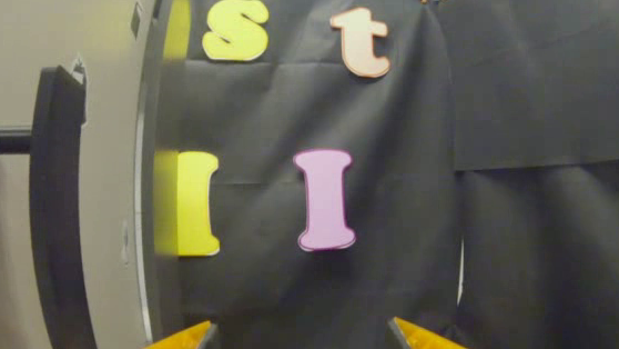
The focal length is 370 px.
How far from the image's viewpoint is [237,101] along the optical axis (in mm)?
945

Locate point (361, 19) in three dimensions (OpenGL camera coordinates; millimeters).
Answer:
(159, 536, -989)

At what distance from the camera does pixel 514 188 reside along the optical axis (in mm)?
824

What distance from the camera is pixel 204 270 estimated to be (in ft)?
2.896

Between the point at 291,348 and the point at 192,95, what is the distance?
2.790 feet

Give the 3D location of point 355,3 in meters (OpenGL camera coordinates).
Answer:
(0.146, 0.605, -0.997)

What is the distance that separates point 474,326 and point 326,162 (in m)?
0.718

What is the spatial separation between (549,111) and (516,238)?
0.376 meters

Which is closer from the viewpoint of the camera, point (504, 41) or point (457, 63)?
point (504, 41)

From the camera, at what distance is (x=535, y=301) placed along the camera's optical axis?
0.730 metres

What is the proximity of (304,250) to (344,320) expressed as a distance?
10.47 inches

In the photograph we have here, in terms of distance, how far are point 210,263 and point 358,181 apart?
1.537ft

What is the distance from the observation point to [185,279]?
2.857 ft

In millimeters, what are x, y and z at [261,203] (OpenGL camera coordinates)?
(-126, -87, -924)

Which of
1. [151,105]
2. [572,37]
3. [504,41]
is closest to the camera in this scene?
[151,105]

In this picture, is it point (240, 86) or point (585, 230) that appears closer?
point (585, 230)

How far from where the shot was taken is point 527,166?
0.778 metres

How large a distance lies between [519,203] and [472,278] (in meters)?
0.305

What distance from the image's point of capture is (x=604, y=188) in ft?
1.911

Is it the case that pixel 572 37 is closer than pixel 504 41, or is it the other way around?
pixel 572 37

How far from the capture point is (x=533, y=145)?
0.760 metres

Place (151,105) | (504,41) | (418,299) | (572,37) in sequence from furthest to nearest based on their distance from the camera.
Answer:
(418,299)
(504,41)
(572,37)
(151,105)

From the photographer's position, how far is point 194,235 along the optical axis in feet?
2.900
